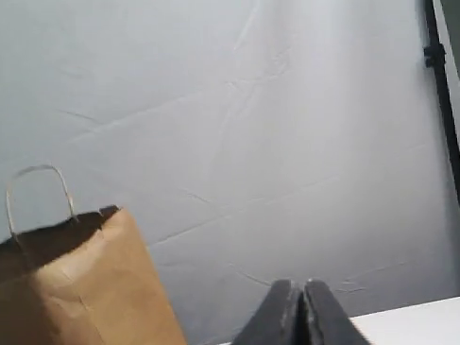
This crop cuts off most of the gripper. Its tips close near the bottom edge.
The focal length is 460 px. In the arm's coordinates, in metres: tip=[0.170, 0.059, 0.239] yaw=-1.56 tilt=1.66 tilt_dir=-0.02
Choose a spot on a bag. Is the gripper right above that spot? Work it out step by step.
Bag: at (67, 302)
Spot straight below the gripper: below the image
Offset right in the image: about -0.207 m
Offset up in the image: about 0.250 m
Image right, in the arm's axes = (cos(yaw), sin(yaw)) = (cos(-1.56), sin(-1.56)) = (0.011, -1.000)
Image up, in the arm's axes = (-sin(yaw), cos(yaw)) = (1.000, 0.011)
Move = offset right * image right + offset up * image up = -0.207 * (0.011, -1.000) + 0.250 * (1.000, 0.011) = (0.248, 0.210) m
New position = tip + move = (0.170, 0.059) + (0.248, 0.210) = (0.418, 0.269) m
Distance to move = sqrt(0.248^2 + 0.210^2) = 0.325 m
Lined up (within 0.02 m)? 0.325 >= 0.02, so no
